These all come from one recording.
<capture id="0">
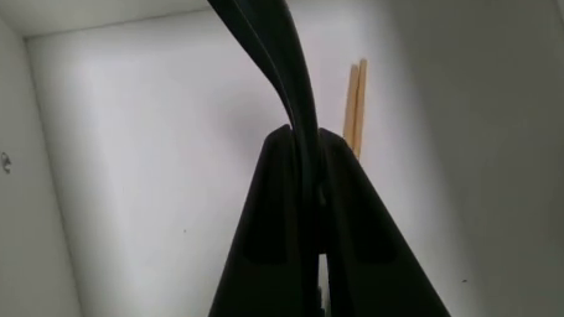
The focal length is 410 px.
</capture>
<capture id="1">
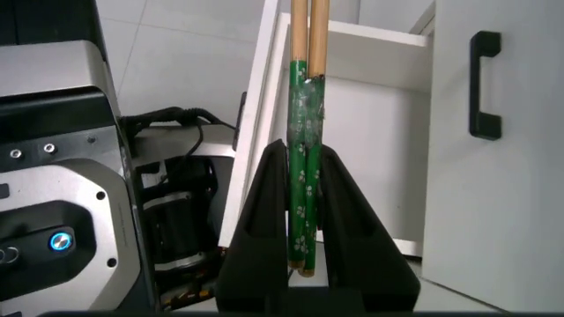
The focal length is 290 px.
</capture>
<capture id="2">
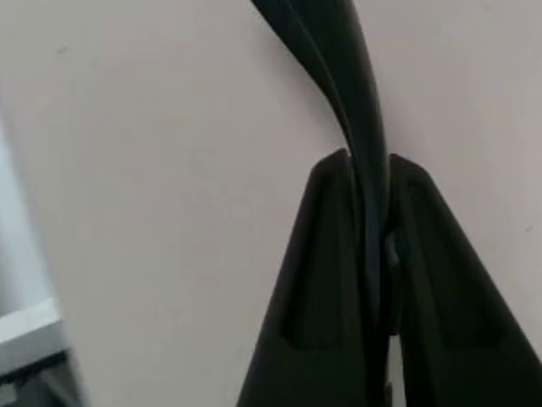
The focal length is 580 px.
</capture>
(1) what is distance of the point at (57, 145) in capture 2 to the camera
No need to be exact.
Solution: 17cm.
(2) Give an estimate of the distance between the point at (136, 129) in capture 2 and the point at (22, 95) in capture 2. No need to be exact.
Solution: 3cm.
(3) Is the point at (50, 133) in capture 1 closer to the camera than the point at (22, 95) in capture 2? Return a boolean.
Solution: False
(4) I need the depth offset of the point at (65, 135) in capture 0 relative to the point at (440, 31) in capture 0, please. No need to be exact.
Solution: -6cm.
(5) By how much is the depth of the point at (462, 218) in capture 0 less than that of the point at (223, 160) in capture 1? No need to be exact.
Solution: 39cm.
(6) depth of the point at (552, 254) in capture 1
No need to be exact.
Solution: 18cm.
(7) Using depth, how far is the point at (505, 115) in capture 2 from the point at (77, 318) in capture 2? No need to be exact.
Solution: 13cm.
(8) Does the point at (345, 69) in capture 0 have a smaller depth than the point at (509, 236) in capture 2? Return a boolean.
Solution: False
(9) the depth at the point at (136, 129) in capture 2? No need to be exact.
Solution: 17cm.
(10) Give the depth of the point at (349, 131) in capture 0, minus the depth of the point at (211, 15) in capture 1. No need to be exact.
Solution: -71cm.
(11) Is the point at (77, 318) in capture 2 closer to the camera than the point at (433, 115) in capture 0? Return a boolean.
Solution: True
